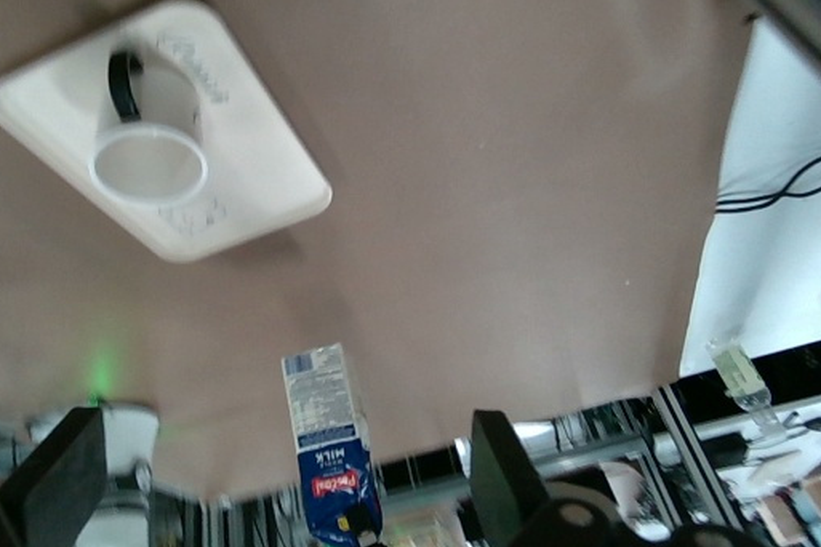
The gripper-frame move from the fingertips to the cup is 6 in left, 3 in up and 15 in forward.
